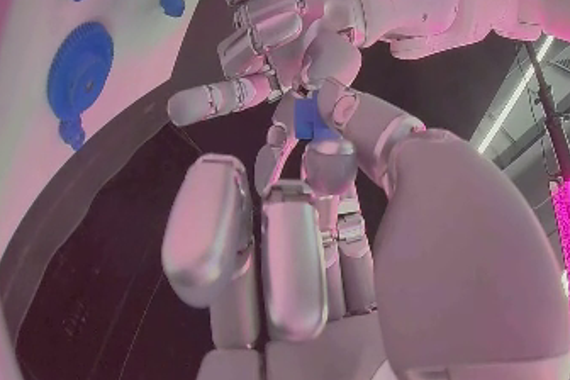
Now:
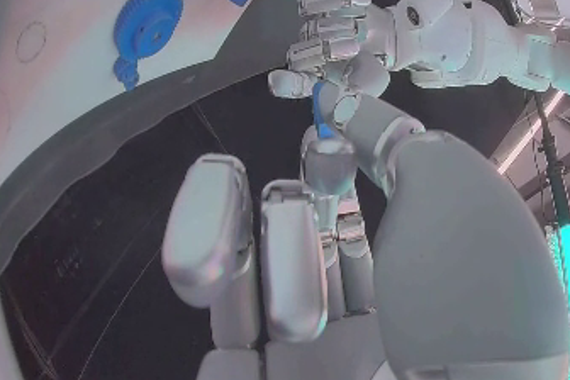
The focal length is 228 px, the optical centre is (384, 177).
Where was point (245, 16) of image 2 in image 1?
[193, 22]
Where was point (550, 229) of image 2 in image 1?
[554, 185]
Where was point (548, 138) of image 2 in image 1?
[545, 88]
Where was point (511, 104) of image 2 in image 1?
[501, 56]
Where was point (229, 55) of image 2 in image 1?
[188, 68]
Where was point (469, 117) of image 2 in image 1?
[459, 76]
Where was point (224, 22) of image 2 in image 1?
[169, 38]
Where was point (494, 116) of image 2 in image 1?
[485, 71]
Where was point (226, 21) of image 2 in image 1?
[171, 36]
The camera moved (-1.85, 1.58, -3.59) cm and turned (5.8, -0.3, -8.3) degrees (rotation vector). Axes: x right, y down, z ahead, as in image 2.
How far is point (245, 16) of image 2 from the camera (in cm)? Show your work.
Same point in image 1: (193, 22)
Lens distortion: too large to triangulate
Estimated depth ~ 24.8 cm
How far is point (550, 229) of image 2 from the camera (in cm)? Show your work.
Same point in image 1: (554, 185)
Lens distortion: too large to triangulate
Estimated depth ~ 54.8 cm
